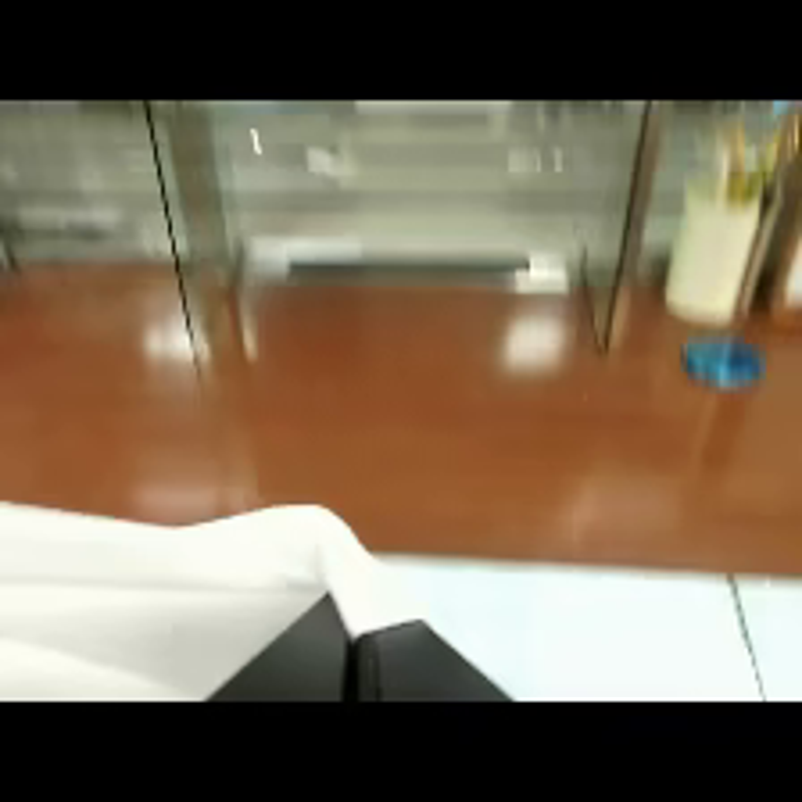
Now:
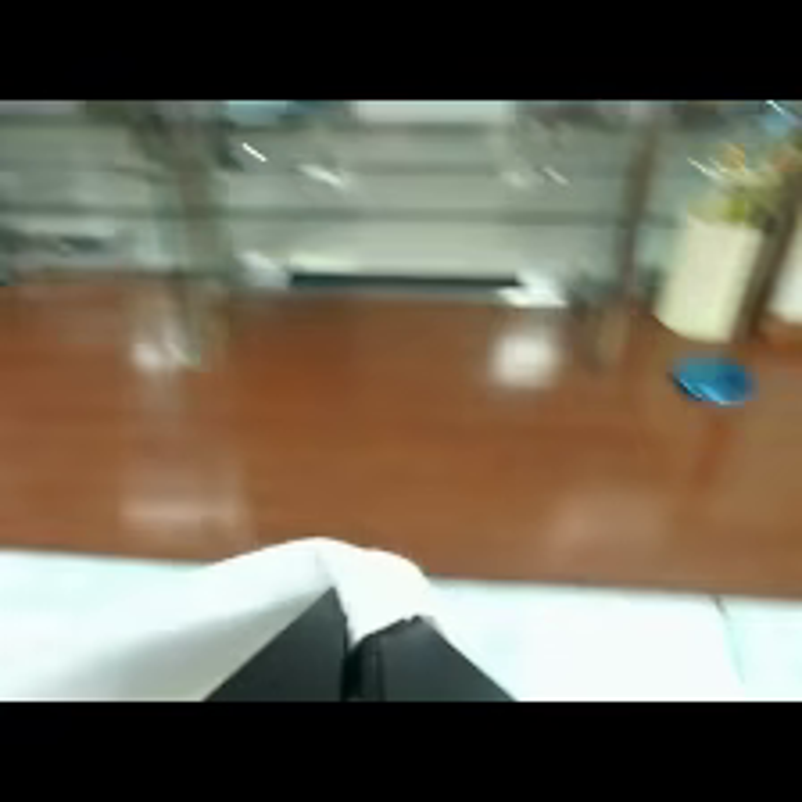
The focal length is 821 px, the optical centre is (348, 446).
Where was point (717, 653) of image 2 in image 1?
[729, 633]
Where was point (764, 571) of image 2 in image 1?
[774, 551]
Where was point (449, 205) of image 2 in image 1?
[453, 190]
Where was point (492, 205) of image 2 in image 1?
[497, 189]
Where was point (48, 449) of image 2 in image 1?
[56, 438]
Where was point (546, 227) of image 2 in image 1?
[551, 211]
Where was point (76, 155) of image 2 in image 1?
[79, 144]
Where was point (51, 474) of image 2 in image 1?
[61, 463]
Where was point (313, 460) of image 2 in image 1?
[321, 446]
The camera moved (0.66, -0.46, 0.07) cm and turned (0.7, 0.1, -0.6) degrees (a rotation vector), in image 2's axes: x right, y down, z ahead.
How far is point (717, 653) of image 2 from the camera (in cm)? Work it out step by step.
Same point in image 1: (729, 633)
Lens distortion: small
Without the rotation = (729, 633) rotated by (-0.7, -0.1, 0.6) degrees = (726, 647)
Parallax in x = 726 - 717 = 9 px, too small to triangulate
Depth by eye ≈ 66.9 cm
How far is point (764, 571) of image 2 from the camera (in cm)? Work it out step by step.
Same point in image 1: (774, 551)
Lens distortion: small
Without the rotation = (774, 551) rotated by (-0.7, -0.1, 0.6) degrees = (772, 566)
Parallax in x = 772 - 764 = 8 px, too small to triangulate
Depth by eye ≈ 74.6 cm
